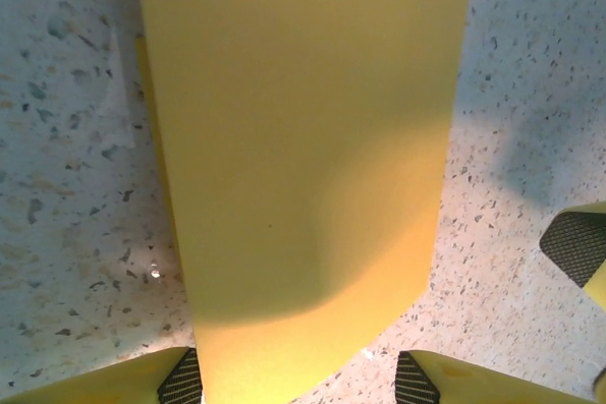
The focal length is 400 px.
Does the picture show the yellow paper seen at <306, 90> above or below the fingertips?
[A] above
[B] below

[A]

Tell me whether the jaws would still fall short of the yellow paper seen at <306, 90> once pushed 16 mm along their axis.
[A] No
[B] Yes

[B]

